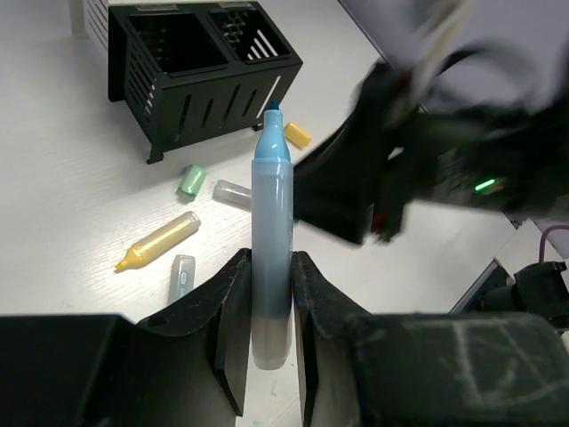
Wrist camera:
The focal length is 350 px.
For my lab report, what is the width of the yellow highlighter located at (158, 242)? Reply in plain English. About 2.5cm across.
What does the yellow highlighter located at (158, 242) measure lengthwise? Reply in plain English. close to 10.1cm
